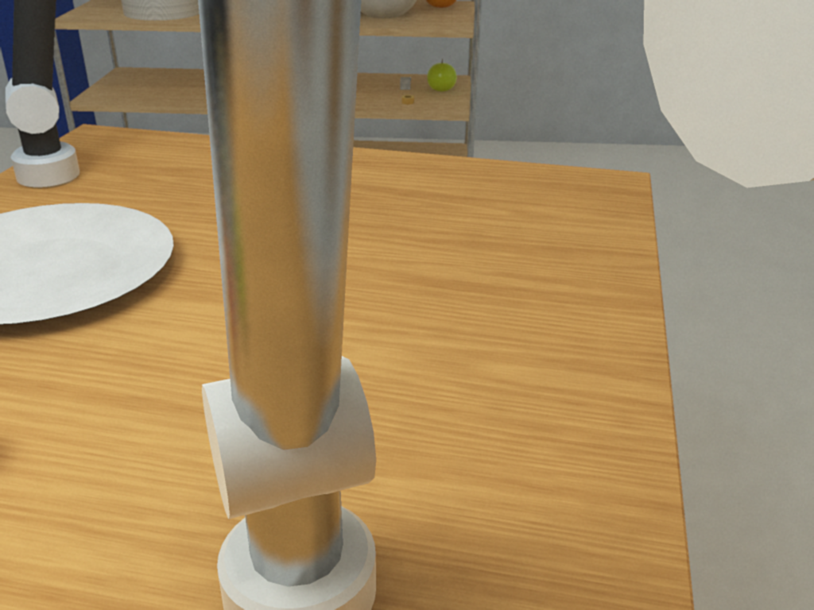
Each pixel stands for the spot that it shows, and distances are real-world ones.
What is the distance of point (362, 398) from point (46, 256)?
0.53 m

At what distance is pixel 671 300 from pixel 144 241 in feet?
5.39

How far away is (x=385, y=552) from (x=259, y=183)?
0.937 ft

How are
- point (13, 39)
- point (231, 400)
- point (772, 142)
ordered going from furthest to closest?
1. point (13, 39)
2. point (231, 400)
3. point (772, 142)

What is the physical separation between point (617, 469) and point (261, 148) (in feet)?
1.24

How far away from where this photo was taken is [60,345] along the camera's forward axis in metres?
0.67

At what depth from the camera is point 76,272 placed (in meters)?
0.76

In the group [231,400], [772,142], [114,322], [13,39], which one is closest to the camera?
[772,142]

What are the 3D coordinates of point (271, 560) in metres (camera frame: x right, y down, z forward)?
(-0.068, 0.128, 0.412)

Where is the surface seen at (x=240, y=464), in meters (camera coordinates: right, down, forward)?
(-0.073, 0.070, 0.361)

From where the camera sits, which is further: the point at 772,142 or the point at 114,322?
the point at 114,322

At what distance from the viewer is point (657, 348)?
67.1 centimetres

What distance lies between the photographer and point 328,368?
0.34 metres

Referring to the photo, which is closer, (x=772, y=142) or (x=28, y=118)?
(x=772, y=142)

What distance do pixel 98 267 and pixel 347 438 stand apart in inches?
19.02

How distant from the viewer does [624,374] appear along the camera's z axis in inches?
25.17

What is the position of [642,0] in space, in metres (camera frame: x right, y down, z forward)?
(0.822, -1.063, 2.877)

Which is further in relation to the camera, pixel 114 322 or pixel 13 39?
pixel 13 39

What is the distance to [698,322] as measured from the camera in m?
2.06

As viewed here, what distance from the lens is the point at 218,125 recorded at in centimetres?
26.3

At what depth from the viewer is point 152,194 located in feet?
3.04

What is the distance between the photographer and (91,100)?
1.81m

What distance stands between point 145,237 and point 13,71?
0.26 m
